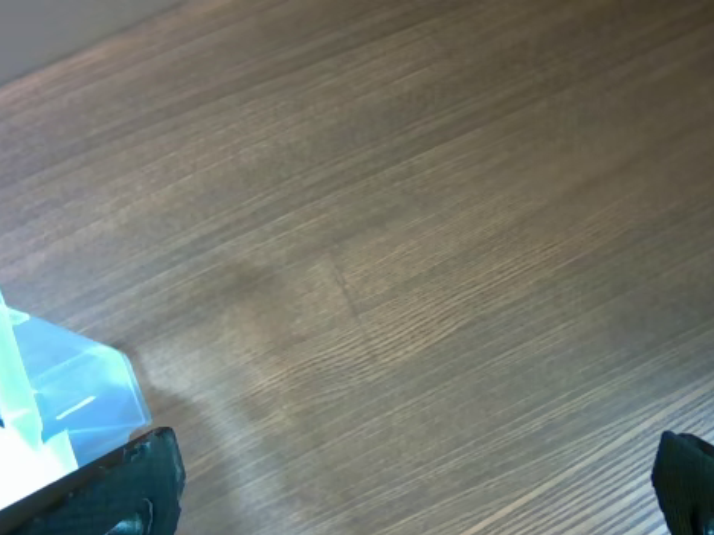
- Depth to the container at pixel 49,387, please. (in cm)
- 27.0 centimeters.
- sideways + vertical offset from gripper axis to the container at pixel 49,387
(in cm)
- 21.1 centimeters left; 9.9 centimeters down.
